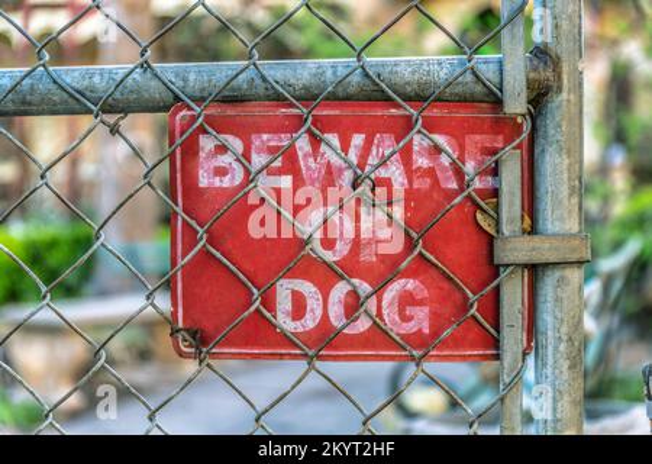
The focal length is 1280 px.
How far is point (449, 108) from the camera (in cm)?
90.3
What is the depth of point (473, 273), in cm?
90.9
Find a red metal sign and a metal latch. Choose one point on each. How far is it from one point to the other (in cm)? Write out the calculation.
Red metal sign: pixel (335, 232), depth ≈ 91.0 cm
Metal latch: pixel (542, 250), depth ≈ 88.7 cm
Gap across the image ≈ 14.4 cm
Depth gap = 91.0 - 88.7 = 2.3 cm
Total distance = sqrt(gap across the image^2 + depth gap^2) = sqrt(14.4^2 + 2.3^2) = 14.6 cm
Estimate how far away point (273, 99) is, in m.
0.910
